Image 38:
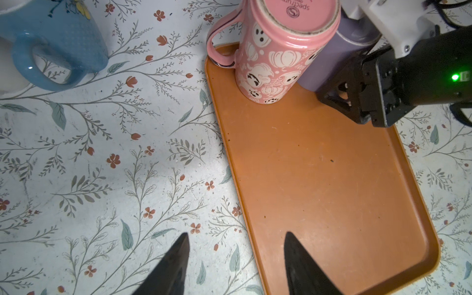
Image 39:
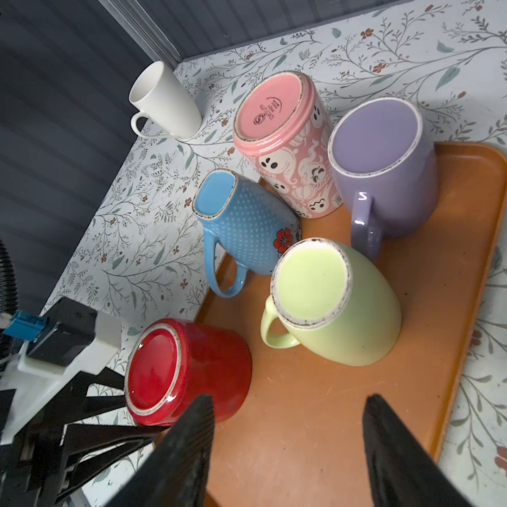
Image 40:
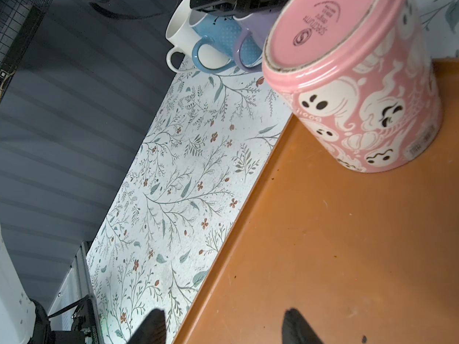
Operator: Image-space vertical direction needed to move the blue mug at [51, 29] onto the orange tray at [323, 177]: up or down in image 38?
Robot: down
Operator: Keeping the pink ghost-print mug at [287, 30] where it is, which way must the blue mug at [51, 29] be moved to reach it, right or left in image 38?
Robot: right
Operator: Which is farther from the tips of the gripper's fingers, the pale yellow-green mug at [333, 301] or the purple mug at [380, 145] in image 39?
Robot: purple mug
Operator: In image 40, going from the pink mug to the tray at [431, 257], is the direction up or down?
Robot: down
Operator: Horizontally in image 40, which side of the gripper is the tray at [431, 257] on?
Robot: right
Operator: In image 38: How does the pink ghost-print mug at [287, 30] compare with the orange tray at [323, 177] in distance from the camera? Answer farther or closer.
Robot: closer
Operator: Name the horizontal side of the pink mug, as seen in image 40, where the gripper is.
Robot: left
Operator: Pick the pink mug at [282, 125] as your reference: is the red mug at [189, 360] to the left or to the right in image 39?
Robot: left
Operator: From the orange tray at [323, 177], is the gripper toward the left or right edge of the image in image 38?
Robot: left
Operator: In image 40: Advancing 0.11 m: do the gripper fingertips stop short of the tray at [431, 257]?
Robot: no
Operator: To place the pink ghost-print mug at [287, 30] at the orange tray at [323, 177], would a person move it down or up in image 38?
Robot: down
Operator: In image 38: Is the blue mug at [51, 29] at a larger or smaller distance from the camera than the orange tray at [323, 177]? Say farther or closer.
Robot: closer
